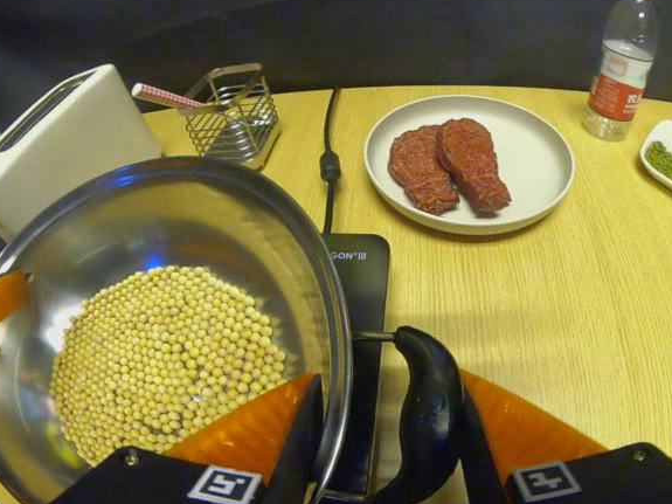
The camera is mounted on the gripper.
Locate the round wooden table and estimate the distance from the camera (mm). (657, 333), 208 mm
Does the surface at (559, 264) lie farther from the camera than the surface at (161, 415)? Yes
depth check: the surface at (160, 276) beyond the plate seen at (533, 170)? No
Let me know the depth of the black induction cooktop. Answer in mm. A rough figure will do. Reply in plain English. About 239 mm from the camera.
